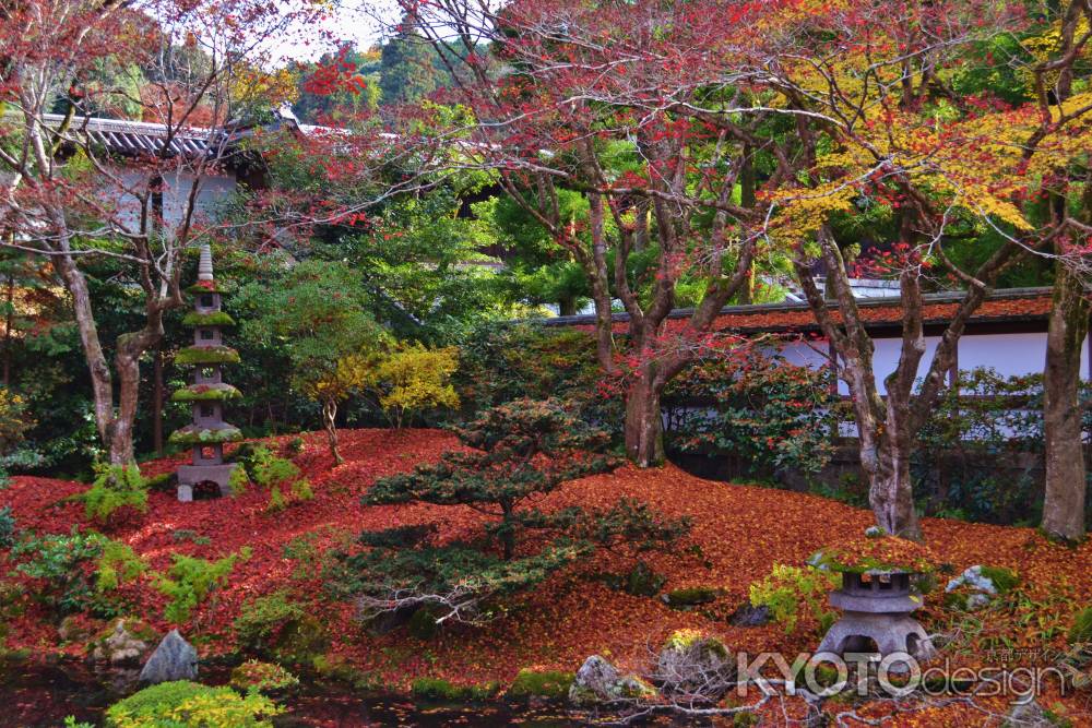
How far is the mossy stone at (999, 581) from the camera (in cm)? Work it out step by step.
Endpoints: (983, 574), (1018, 574)
Real size ~ 32.0 cm
Size in pixels = 1018 - 983 = 35 px
Focal length ~ 930 px
Distance from the camera = focal length * real size / size in pixels = 930 * 32.0 / 35 = 850.3 cm
